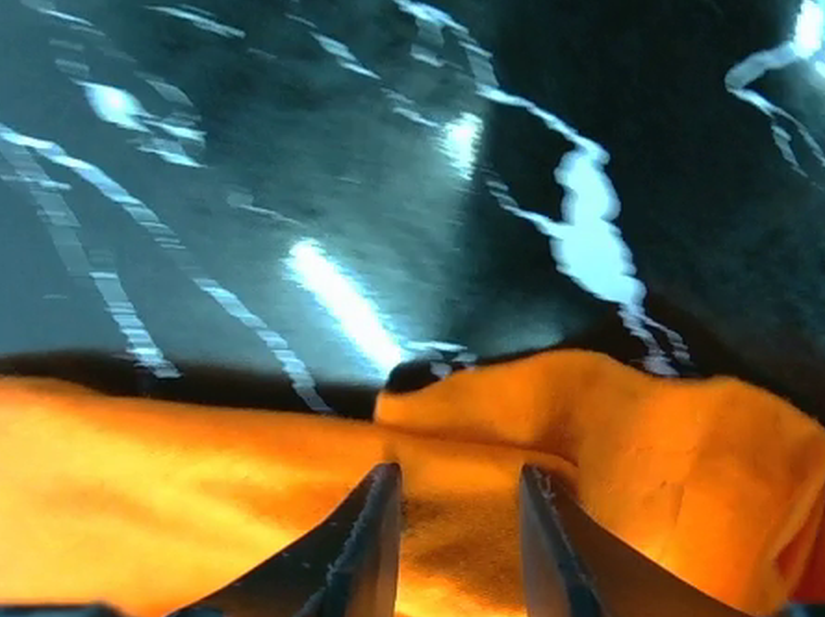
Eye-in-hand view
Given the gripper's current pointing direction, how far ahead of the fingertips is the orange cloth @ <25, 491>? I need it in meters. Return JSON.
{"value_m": 0.018}
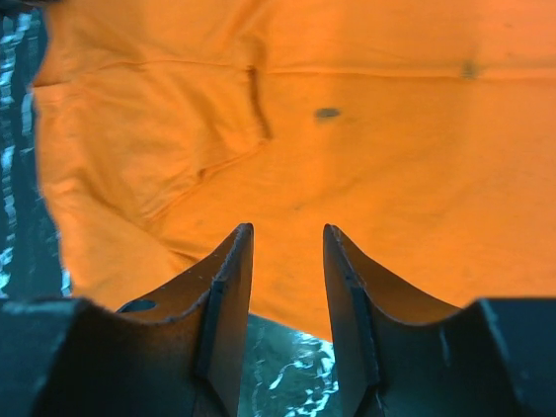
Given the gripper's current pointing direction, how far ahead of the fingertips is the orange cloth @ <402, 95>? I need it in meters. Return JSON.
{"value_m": 0.156}
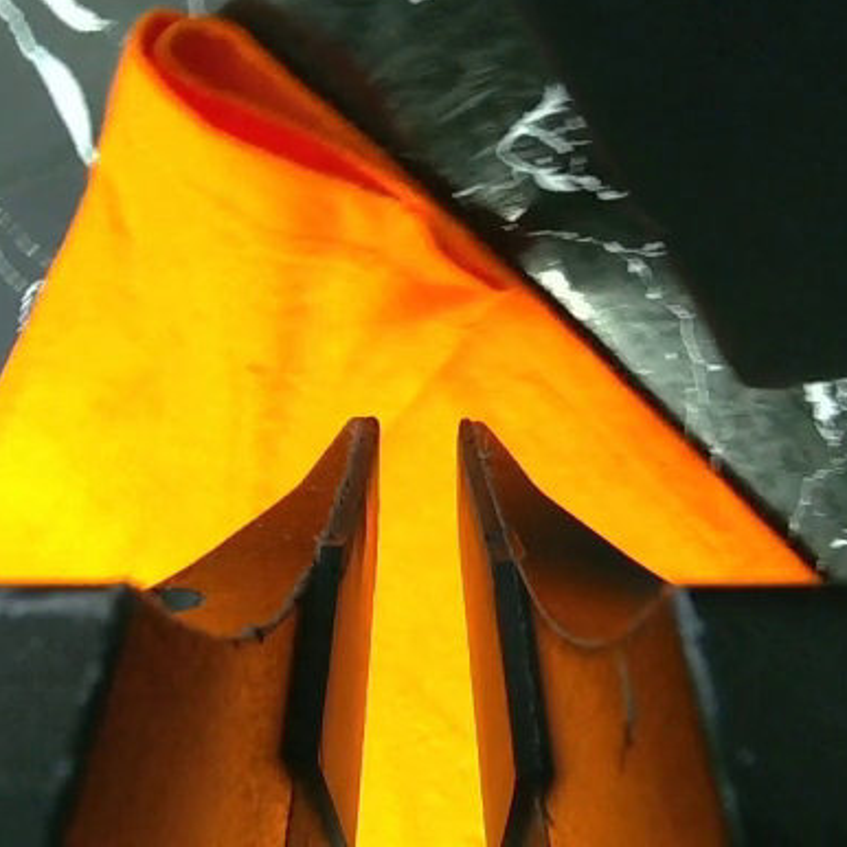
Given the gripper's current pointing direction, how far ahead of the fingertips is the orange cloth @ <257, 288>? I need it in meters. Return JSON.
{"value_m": 0.044}
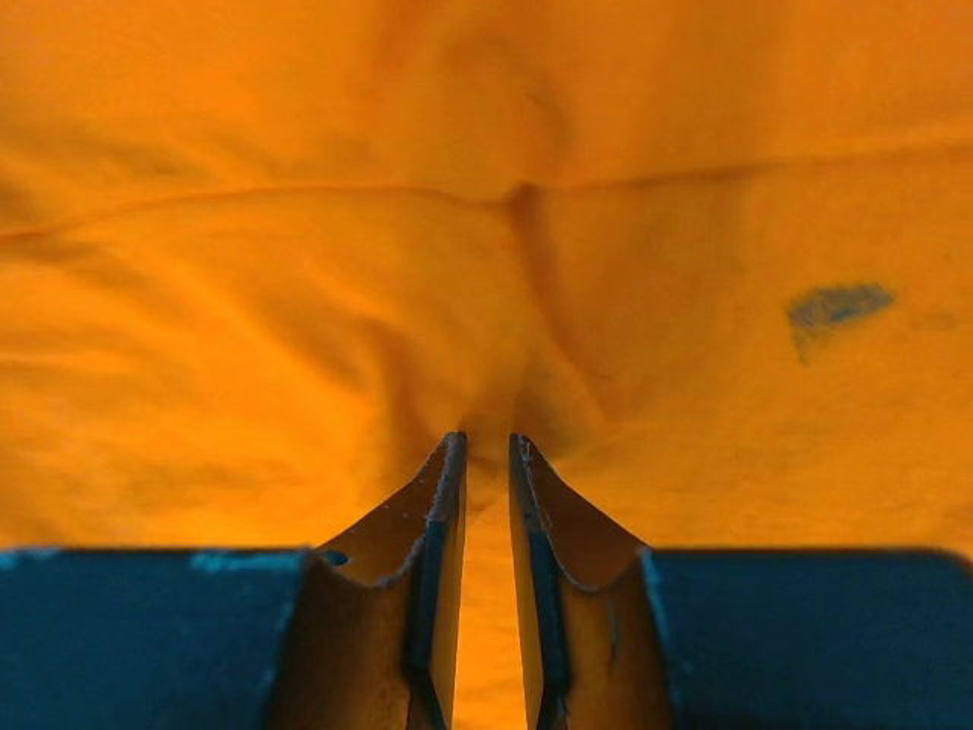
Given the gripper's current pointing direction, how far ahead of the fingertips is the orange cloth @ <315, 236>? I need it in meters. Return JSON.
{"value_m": 0.039}
